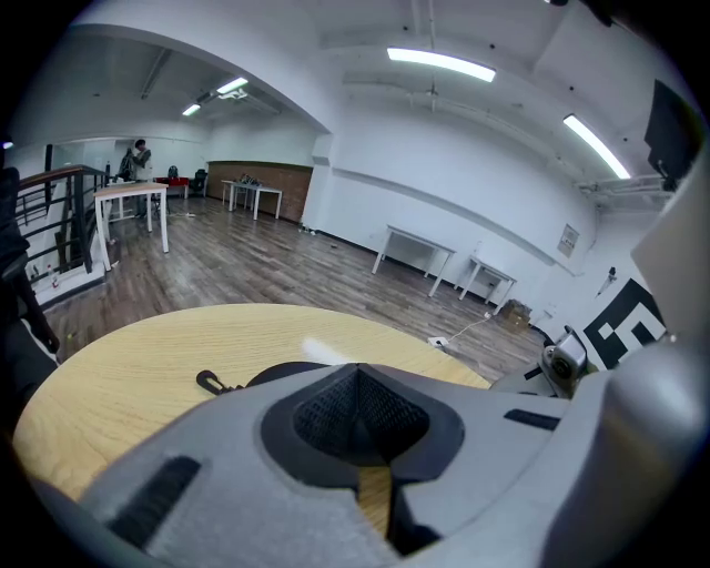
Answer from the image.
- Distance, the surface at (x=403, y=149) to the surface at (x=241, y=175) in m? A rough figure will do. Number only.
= 4.4
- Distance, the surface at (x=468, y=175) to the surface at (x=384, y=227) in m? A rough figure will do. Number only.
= 1.9
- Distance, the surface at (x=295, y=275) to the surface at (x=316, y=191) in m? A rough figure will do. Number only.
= 2.4
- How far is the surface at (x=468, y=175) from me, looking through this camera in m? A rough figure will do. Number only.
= 2.3
